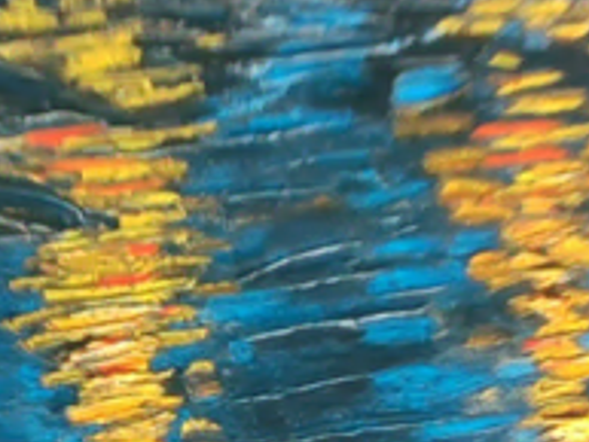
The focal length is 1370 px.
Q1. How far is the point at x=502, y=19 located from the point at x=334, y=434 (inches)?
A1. 5.7

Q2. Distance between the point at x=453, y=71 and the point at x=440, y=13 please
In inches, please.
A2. 0.8

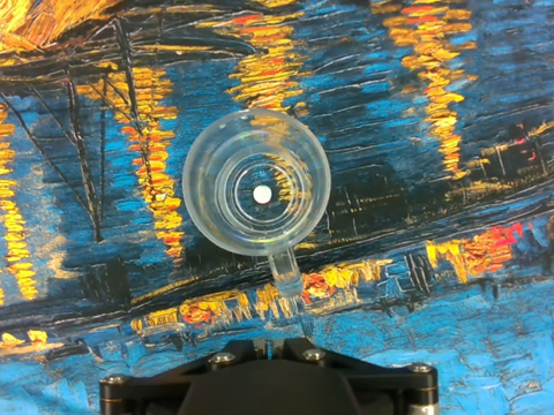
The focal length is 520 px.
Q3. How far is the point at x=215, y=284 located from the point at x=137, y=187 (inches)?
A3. 4.2

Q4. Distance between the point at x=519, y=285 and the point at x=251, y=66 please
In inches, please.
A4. 11.7

